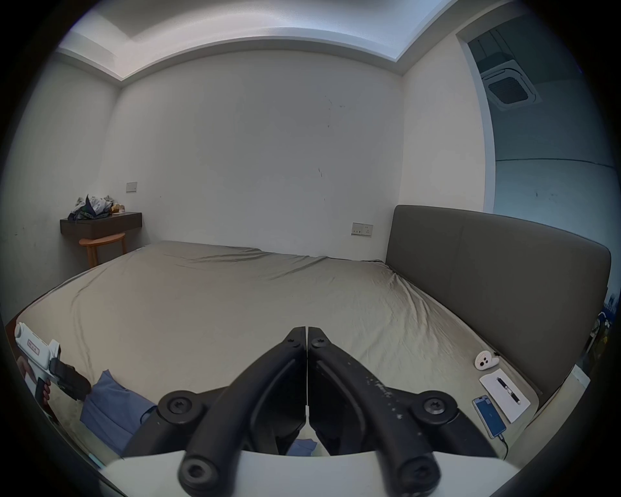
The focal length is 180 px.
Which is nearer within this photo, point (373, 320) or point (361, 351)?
point (361, 351)

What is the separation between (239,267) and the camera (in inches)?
40.02

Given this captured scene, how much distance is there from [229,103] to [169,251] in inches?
49.50

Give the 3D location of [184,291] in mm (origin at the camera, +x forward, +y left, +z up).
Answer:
(662, 547, -183)

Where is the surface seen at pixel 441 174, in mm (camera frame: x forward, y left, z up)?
(894, -815, 467)

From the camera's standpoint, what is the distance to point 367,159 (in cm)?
131.6

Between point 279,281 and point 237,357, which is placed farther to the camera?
point 279,281

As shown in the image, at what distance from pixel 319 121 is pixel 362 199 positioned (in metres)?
0.717

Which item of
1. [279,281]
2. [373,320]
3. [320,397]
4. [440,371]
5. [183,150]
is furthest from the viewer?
[183,150]

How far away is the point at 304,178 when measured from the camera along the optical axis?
1.317 m

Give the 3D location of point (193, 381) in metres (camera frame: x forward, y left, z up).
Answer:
(0.292, 0.271, -0.306)

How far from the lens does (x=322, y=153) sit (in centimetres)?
128.2

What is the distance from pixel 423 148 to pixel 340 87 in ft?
2.780

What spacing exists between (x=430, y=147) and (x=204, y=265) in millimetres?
1662

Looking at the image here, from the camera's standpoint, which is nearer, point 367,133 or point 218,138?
point 218,138

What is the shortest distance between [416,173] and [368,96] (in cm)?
80.5

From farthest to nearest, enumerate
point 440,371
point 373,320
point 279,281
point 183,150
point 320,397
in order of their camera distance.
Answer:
point 183,150 > point 279,281 > point 373,320 > point 440,371 > point 320,397

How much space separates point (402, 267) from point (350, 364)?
1.310 m

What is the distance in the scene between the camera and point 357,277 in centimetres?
112.0

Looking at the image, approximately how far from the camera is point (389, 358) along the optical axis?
457 millimetres

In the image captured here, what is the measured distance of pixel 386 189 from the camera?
4.551 ft

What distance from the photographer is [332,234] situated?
144.1 centimetres

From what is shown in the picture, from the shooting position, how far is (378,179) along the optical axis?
1.363 metres
